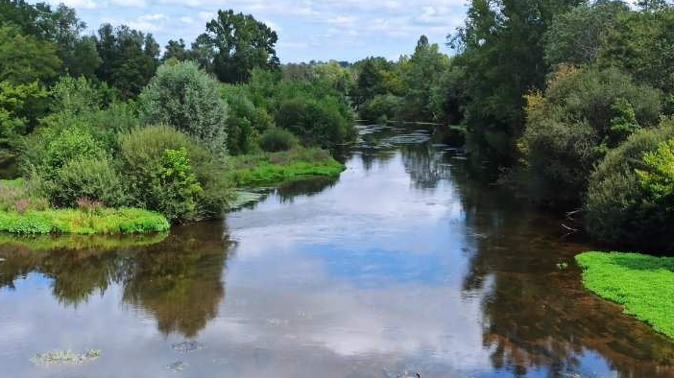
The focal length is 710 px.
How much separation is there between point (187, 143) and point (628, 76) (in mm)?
20071

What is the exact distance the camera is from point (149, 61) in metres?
77.7

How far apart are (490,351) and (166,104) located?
2407 cm

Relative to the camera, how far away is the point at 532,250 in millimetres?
25509

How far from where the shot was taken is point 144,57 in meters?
77.1

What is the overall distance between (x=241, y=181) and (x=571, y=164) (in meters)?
18.5

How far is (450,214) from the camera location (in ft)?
108

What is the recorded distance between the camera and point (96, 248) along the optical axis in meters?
25.8

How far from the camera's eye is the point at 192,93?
3583 cm

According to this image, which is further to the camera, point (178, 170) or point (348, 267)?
point (178, 170)

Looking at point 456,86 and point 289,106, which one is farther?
point 456,86

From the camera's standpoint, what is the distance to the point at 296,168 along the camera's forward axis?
1834 inches

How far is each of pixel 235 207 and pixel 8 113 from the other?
26841mm

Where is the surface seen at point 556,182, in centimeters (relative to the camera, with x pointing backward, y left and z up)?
(-3345, -1040, 30)

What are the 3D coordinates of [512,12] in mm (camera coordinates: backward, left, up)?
(-49789, -12439, 12513)

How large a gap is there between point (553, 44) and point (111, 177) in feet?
91.3

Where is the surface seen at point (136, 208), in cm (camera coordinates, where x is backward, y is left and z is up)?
(-2876, 796, -77)

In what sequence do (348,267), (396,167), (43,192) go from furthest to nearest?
(396,167) → (43,192) → (348,267)

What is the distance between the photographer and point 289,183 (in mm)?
42780

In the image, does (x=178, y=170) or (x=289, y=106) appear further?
(x=289, y=106)

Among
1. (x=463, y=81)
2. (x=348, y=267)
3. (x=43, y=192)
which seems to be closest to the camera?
(x=348, y=267)

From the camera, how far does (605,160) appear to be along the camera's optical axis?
89.2ft

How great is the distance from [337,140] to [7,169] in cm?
2842
